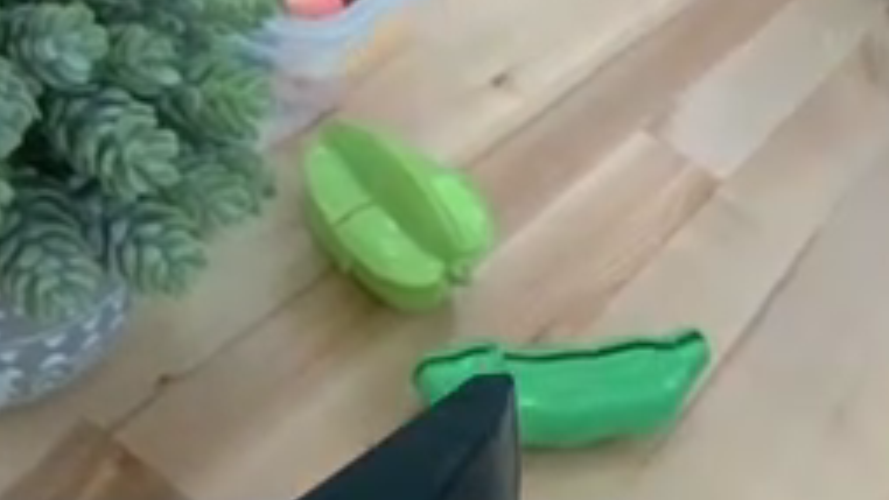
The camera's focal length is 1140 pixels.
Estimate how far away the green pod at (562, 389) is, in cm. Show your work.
Real size ≈ 2.9 cm
Opposite edges: (560, 349), (567, 446)
Apparent size = √((567 - 560)² + (446 - 349)²) = 97 px
Distance from the camera = focal length × real size / apparent size = 1140 × 2.9 / 97 = 34.1 cm
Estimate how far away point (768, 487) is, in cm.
37.4
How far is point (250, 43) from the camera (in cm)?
34.8
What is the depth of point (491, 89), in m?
0.483
